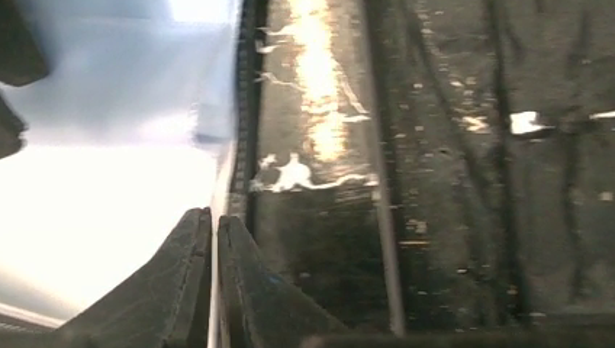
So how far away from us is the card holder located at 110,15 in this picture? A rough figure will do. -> 0.18 metres.
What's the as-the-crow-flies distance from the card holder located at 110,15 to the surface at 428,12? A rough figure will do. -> 0.09 metres.
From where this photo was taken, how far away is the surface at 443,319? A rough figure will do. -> 0.19 metres.
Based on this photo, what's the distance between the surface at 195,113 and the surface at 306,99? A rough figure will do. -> 0.03 metres.
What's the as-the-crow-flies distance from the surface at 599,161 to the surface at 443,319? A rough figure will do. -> 0.06 metres.
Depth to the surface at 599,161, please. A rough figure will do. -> 0.17 metres.
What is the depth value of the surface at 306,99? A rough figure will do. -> 0.18 metres.
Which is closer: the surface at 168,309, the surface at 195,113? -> The surface at 168,309.
